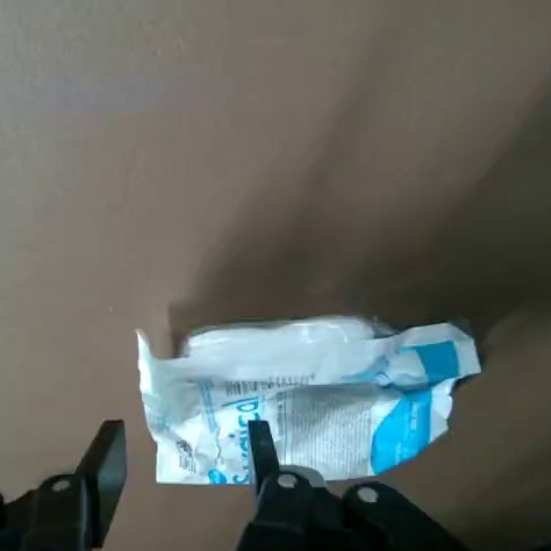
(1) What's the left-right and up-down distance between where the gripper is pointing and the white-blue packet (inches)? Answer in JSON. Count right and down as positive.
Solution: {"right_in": 1.6, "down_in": -0.5}
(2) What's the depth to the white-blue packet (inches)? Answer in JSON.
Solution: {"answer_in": 6.2}
